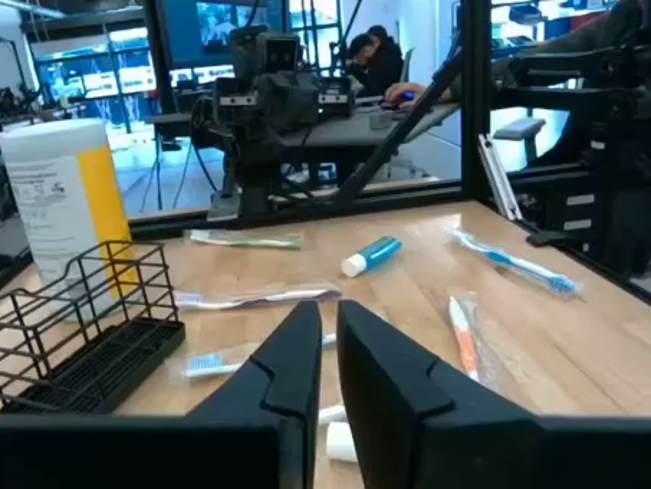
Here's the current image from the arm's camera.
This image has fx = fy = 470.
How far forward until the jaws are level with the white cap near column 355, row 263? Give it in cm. 40.0 cm.
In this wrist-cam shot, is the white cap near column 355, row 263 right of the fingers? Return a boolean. True
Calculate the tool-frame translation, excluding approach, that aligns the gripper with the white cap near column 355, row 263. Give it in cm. 7.4 cm right and 16.0 cm down.
